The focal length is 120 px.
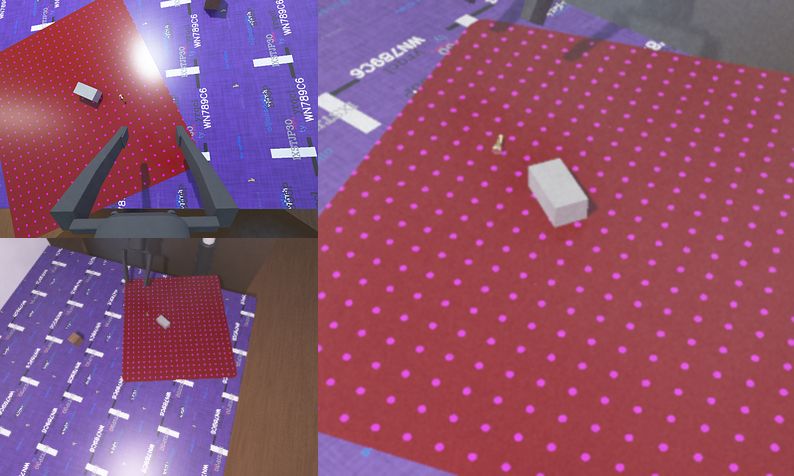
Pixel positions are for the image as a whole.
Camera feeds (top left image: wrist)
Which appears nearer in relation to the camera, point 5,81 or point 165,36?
point 165,36

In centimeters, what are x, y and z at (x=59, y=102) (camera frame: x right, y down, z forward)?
(-23.9, -3.9, 29.6)

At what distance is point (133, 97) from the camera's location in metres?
0.275

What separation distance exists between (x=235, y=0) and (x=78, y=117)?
0.446 metres

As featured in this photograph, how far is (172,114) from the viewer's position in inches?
10.19

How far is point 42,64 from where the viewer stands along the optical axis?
12.57 inches

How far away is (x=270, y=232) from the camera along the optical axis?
490mm

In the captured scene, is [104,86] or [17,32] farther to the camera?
[17,32]

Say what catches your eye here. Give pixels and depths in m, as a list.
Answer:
- block (88, 92): 0.269 m
- bolt (121, 97): 0.272 m

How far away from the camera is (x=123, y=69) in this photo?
28.8cm

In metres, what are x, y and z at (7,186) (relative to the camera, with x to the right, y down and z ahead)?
(-0.344, 0.154, 0.281)

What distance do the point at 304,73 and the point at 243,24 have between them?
15.6 cm

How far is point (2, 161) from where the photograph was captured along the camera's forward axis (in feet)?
0.957

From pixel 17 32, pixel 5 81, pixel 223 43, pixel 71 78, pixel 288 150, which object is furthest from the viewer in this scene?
pixel 17 32

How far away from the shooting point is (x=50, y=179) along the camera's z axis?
27.1cm

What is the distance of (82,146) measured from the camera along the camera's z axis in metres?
0.273

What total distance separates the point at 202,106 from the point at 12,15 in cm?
59.3

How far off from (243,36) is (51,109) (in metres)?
0.466
